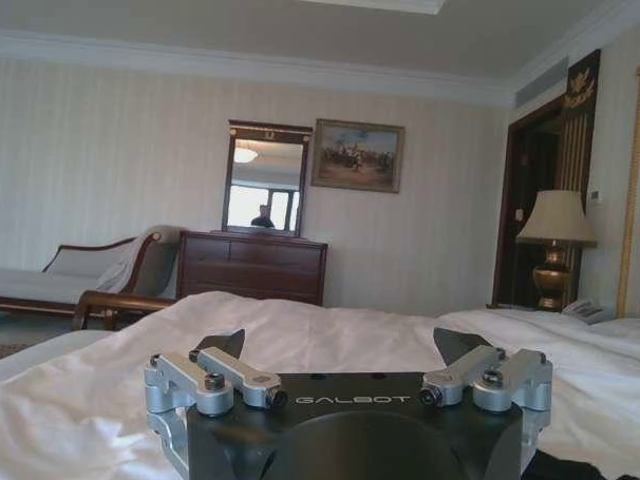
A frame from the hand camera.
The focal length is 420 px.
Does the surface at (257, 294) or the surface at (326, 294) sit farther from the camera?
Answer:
surface at (326, 294)
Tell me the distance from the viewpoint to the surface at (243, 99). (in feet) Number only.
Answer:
12.0
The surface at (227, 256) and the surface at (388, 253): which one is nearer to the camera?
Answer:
surface at (227, 256)
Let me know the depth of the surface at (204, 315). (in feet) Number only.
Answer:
4.4
